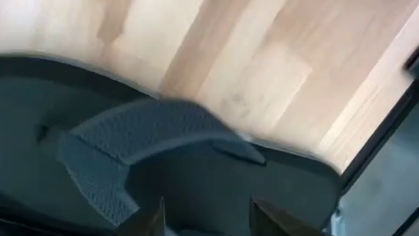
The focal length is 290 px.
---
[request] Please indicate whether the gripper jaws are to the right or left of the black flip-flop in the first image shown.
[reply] right
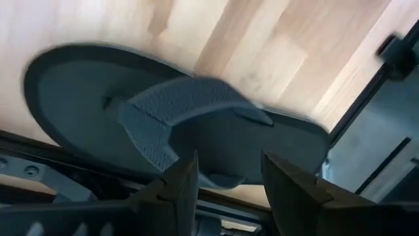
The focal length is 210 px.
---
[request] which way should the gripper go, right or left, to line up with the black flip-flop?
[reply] left
